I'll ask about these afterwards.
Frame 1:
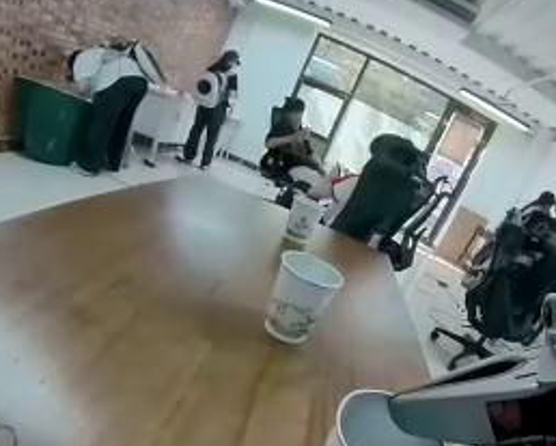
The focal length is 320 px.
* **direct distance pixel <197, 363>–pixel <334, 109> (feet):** 17.7
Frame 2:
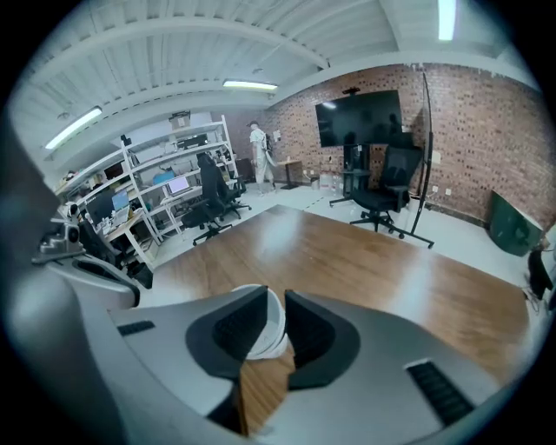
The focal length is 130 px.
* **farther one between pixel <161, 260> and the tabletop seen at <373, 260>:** pixel <161, 260>
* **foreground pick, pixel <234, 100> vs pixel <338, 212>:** pixel <338, 212>
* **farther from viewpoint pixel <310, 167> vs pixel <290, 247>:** pixel <310, 167>
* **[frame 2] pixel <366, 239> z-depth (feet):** 1.0
